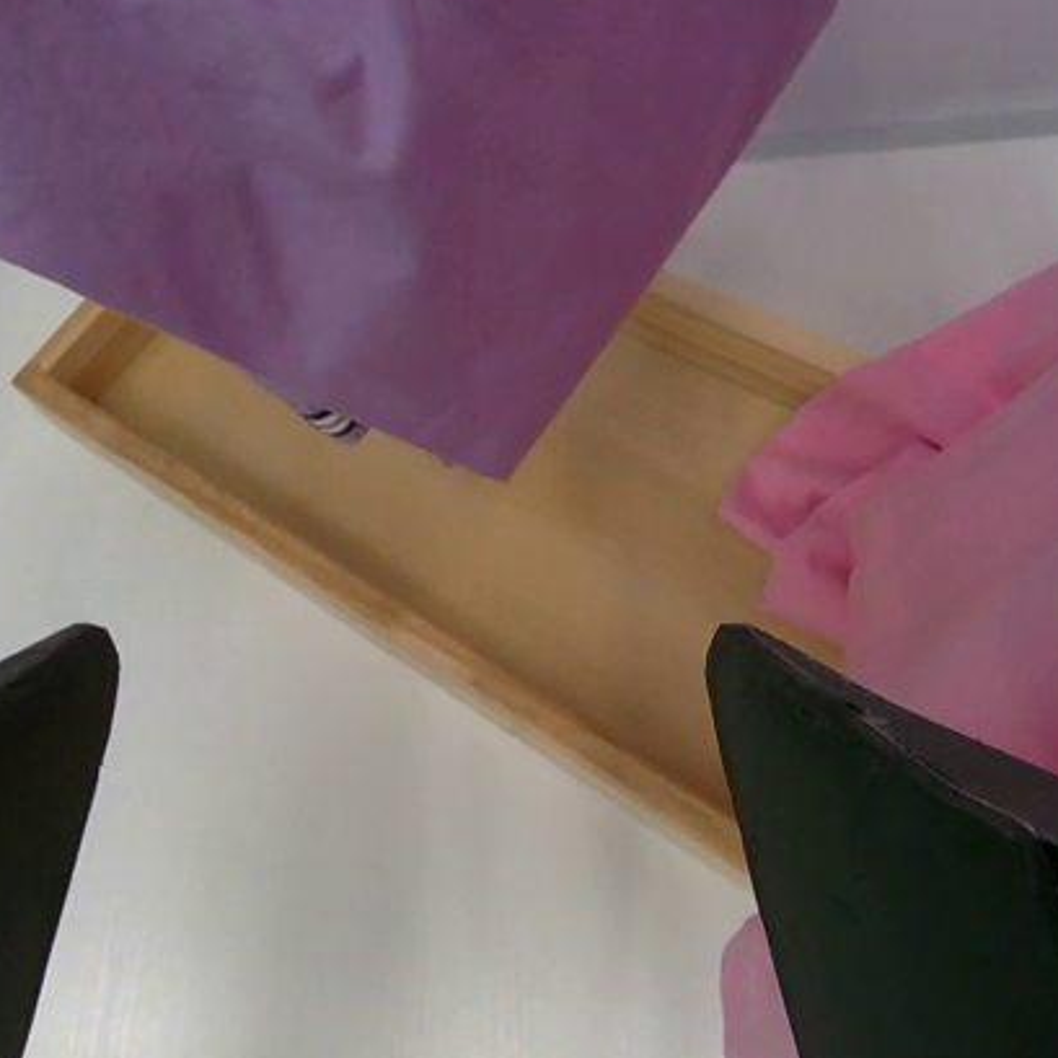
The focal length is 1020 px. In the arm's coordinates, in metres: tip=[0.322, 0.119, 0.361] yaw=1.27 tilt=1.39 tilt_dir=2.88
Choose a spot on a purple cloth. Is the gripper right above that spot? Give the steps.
Purple cloth: at (376, 135)
Where the gripper would land: (580, 929)
Gap right in the image ≈ -0.015 m
Gap up in the image ≈ 0.138 m
Image right, in the arm's axes = (cos(yaw), sin(yaw)) = (cos(1.27), sin(1.27)) = (0.296, 0.955)
Image up, in the arm's axes = (-sin(yaw), cos(yaw)) = (-0.955, 0.296)
Move = gap right · image right + gap up · image up = -0.015 · (0.296, 0.955) + 0.138 · (-0.955, 0.296) = (-0.136, 0.027) m
New position = tip + move = (0.322, 0.119) + (-0.136, 0.027) = (0.186, 0.146) m
Distance to move = √((-0.136)² + 0.027²) = 0.139 m
Lined up (within 0.02 m)? 0.139 ≥ 0.02, so no
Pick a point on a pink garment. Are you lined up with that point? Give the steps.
Pink garment: at (1010, 510)
Where the gripper would land: (580, 929)
Gap right in the image ≈ 0.144 m
Gap up in the image ≈ 0.083 m
Image right, in the arm's axes = (cos(yaw), sin(yaw)) = (cos(1.27), sin(1.27)) = (0.296, 0.955)
Image up, in the arm's axes = (-sin(yaw), cos(yaw)) = (-0.955, 0.296)
Move = gap right · image right + gap up · image up = 0.144 · (0.296, 0.955) + 0.083 · (-0.955, 0.296) = (-0.037, 0.162) m
New position = tip + move = (0.322, 0.119) + (-0.037, 0.162) = (0.285, 0.281) m
Distance to move = √((-0.037)² + 0.162²) = 0.166 m
Lined up (within 0.02 m)? 0.166 ≥ 0.02, so no
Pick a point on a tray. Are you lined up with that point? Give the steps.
Tray: at (567, 588)
Where the gripper would land: (580, 929)
Gap right in the image ≈ 0.006 m
Gap up in the image ≈ 0.159 m
Image right, in the arm's axes = (cos(yaw), sin(yaw)) = (cos(1.27), sin(1.27)) = (0.296, 0.955)
Image up, in the arm's axes = (-sin(yaw), cos(yaw)) = (-0.955, 0.296)
Move = gap right · image right + gap up · image up = 0.006 · (0.296, 0.955) + 0.159 · (-0.955, 0.296) = (-0.150, 0.053) m
New position = tip + move = (0.322, 0.119) + (-0.150, 0.053) = (0.172, 0.172) m
Distance to move = √((-0.150)² + 0.053²) = 0.159 m
Lined up (within 0.02 m)? 0.159 ≥ 0.02, so no
